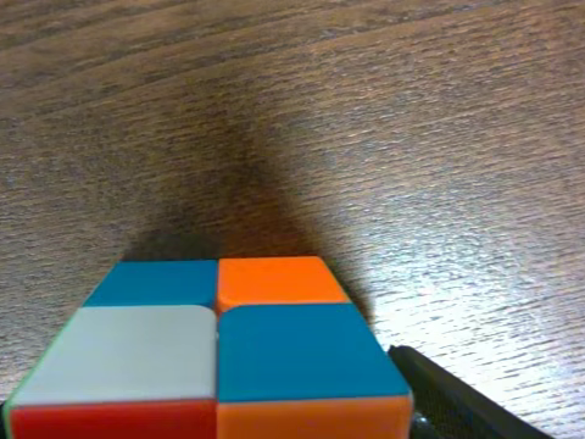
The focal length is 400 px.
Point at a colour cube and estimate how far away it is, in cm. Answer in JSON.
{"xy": [207, 349], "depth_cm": 6.0}
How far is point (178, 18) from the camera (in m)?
0.08
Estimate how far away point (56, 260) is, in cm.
9.3
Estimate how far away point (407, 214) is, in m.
0.10
